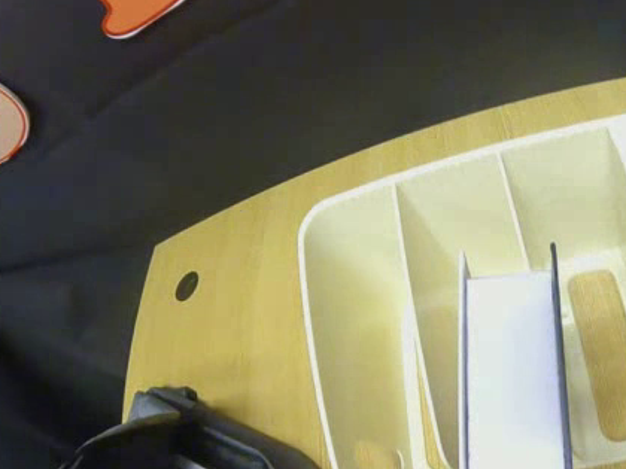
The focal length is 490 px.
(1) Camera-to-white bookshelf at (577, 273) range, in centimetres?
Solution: 39.5
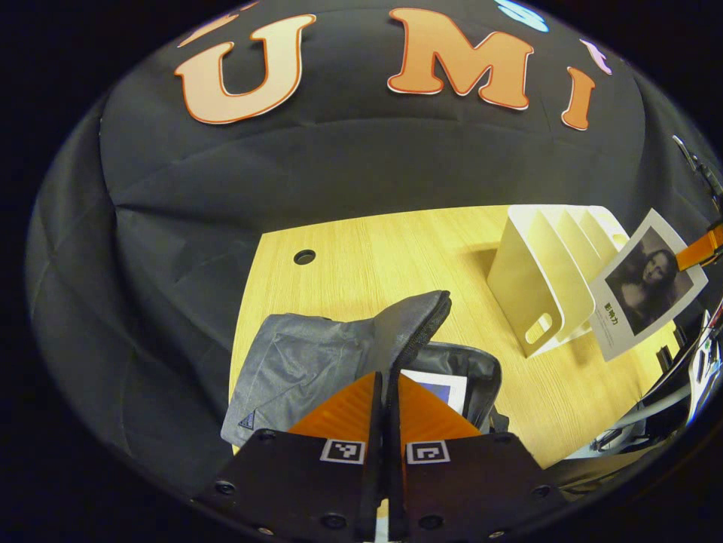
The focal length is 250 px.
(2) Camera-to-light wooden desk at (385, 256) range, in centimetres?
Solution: 57.6
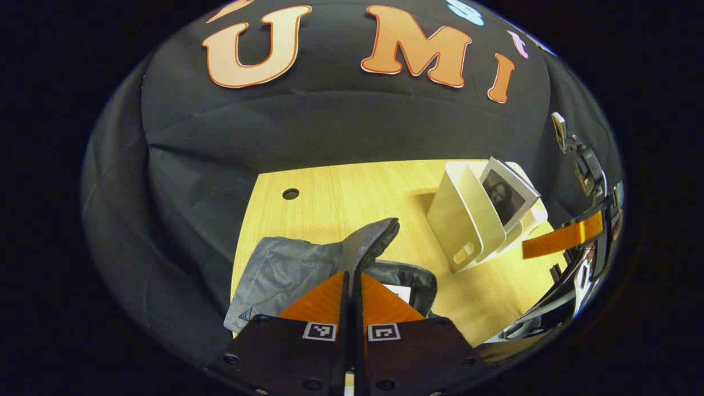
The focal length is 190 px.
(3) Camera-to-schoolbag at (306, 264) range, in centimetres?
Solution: 35.0
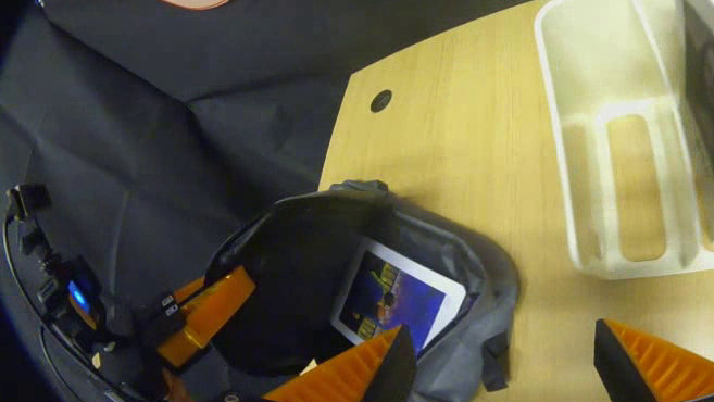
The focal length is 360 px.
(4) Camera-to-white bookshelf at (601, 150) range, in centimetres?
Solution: 30.1
